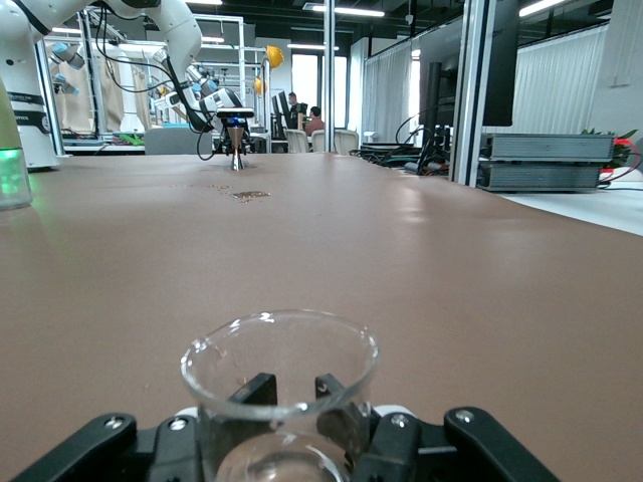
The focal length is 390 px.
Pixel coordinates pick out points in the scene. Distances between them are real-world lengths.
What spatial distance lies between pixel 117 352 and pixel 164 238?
233 mm

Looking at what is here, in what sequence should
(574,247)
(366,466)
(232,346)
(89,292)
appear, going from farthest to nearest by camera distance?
(574,247) > (89,292) > (232,346) > (366,466)

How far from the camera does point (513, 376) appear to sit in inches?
7.57

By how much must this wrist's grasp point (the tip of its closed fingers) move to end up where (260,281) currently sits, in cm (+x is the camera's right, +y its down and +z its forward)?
(-3.9, -2.9, 14.3)

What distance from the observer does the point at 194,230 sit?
458mm

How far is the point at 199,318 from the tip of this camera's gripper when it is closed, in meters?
0.108

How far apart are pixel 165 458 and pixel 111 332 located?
153 millimetres

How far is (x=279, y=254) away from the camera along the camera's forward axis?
37.2 cm

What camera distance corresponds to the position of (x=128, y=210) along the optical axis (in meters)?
0.560

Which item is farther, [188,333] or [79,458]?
[188,333]

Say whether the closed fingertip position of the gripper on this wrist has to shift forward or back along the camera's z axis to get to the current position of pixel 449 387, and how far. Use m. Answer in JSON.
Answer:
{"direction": "forward", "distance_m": 0.020}

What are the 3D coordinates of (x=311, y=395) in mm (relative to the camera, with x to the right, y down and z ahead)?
(-4, 54, 136)

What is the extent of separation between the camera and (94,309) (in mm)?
256

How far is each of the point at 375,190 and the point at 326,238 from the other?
14.04 inches

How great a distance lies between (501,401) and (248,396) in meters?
0.116

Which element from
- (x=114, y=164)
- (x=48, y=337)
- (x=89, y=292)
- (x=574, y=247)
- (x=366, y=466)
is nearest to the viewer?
(x=366, y=466)

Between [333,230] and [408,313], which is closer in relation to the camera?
[408,313]

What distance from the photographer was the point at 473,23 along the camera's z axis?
26.26 inches

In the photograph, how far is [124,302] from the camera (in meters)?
0.268

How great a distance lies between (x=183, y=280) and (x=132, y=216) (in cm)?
27.1

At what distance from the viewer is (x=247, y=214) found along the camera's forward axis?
0.546 m

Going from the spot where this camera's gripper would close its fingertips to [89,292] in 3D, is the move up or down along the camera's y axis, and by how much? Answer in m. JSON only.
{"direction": "up", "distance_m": 0.023}

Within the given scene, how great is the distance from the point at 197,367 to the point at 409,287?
201 mm

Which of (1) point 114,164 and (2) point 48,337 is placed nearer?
(2) point 48,337

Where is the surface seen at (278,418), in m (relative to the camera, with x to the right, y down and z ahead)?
(-0.012, 0.046, 0.102)

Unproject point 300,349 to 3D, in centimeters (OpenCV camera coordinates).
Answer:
(-0.8, 4.0, 14.3)

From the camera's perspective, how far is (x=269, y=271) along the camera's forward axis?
329mm
